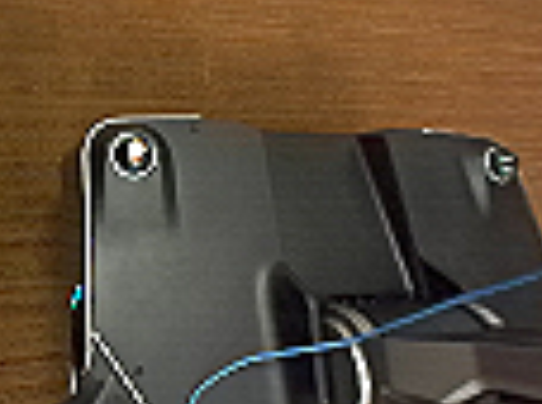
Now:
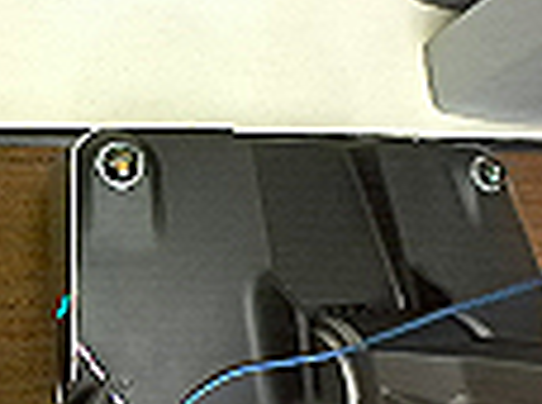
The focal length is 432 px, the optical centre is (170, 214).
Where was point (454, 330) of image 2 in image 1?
[465, 320]
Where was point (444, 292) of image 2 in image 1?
[454, 282]
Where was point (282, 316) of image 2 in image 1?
[293, 302]
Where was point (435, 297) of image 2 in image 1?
[444, 286]
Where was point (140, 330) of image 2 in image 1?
[154, 318]
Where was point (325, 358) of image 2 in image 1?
[337, 348]
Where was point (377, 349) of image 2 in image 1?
[389, 339]
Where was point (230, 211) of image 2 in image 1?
[241, 201]
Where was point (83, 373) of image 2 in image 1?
[97, 360]
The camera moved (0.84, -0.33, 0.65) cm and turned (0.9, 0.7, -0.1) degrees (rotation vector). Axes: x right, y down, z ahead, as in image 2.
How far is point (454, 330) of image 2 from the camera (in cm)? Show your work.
Same point in image 1: (465, 320)
Lens distortion: small
Without the rotation = (465, 320) rotated by (-0.9, -0.7, 0.1) degrees = (458, 327)
Parallax in x = 458 - 454 = 4 px, too small to triangulate
Estimated depth: about 42.9 cm
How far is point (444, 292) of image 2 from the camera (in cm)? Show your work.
Same point in image 1: (454, 282)
Lens distortion: small
Without the rotation = (454, 282) rotated by (-0.9, -0.7, 0.1) degrees = (447, 289)
Parallax in x = 447 - 444 = 3 px, too small to triangulate
Estimated depth: about 54.3 cm
